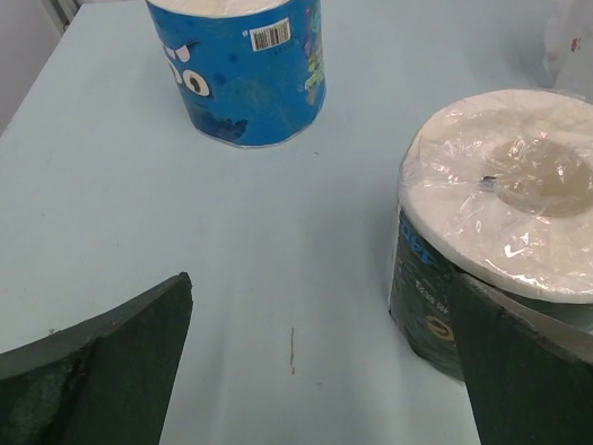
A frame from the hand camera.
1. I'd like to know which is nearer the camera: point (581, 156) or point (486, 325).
Point (486, 325), I think.
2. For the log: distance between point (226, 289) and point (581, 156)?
They're about 0.186 meters apart.
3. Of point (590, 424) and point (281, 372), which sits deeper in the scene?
point (281, 372)
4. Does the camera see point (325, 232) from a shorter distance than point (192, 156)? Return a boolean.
true
